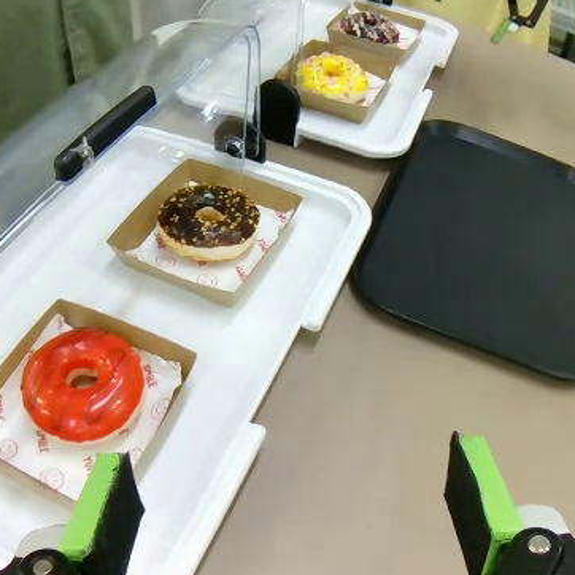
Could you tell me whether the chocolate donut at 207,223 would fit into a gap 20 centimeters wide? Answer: Yes
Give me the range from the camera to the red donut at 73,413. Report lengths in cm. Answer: Somewhere near 38.5 centimeters.
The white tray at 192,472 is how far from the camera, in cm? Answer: The white tray at 192,472 sits about 39.7 centimeters away.
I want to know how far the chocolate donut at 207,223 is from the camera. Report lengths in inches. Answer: Estimated at 20.3 inches.
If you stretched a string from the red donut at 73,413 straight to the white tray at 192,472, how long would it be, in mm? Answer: Just about 95 millimeters.
